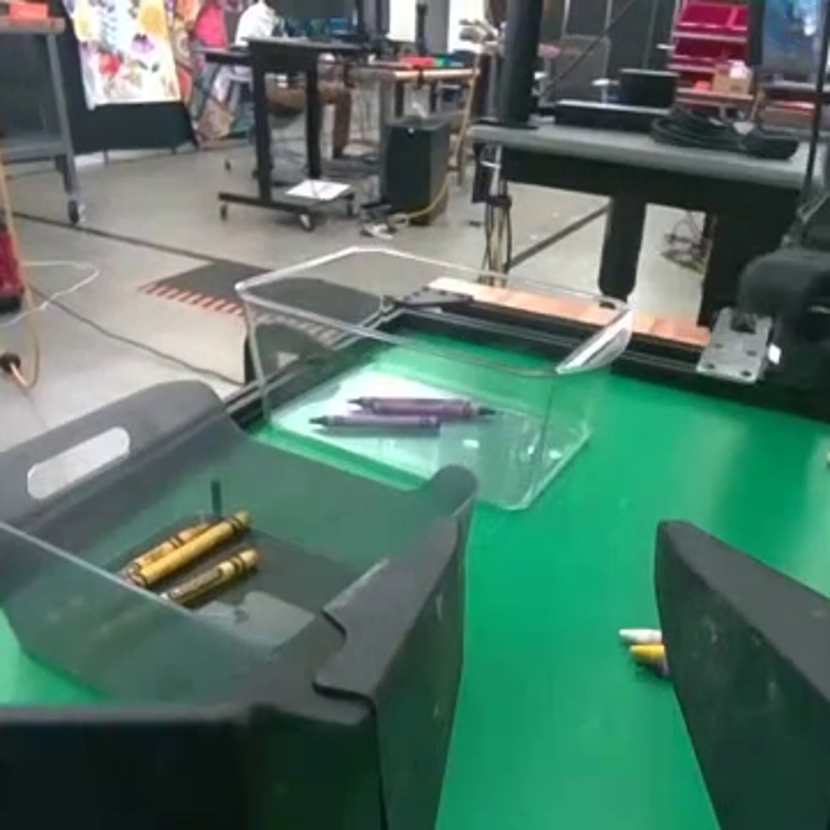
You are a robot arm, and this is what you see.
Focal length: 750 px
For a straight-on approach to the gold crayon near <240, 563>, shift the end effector 0.143 metres left and 0.145 metres down.
